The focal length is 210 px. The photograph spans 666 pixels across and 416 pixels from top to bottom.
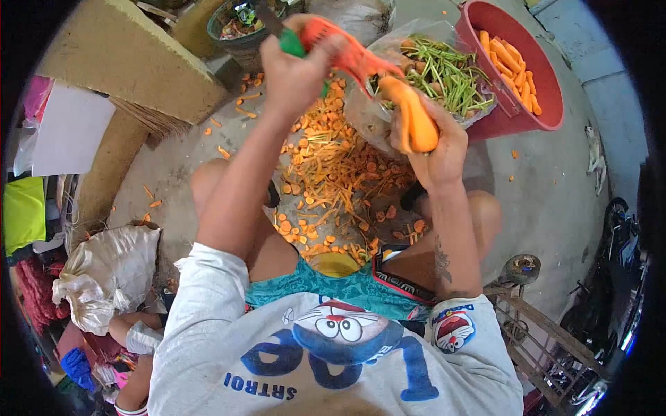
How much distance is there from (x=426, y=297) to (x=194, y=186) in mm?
474

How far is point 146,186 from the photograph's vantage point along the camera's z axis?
2.737 feet

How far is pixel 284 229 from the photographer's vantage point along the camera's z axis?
2.779ft

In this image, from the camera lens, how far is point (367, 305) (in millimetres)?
414

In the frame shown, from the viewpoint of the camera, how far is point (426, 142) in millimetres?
211

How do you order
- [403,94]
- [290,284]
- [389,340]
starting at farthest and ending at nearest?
[290,284] → [389,340] → [403,94]

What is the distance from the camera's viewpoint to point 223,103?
778 millimetres

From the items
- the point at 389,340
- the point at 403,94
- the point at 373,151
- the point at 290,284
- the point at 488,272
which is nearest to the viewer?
the point at 403,94

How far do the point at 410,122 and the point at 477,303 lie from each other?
0.29 m

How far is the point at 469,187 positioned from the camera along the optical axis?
0.81 meters

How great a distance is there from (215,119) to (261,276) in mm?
776

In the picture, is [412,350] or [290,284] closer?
[412,350]

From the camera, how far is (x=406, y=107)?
20.0cm

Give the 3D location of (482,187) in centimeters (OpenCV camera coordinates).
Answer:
(70.1, -10.9, 79.8)

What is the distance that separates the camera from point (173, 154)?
2.636ft

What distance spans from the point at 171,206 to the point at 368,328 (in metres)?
1.07

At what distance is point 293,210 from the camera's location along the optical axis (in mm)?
852

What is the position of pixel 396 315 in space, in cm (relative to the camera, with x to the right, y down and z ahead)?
(14.0, 22.0, 39.7)

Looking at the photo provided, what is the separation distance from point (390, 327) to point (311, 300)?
168mm

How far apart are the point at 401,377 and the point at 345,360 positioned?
0.07 m

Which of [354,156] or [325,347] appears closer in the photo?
[325,347]

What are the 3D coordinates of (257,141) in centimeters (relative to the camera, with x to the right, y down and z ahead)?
(-8.3, -8.0, 22.5)
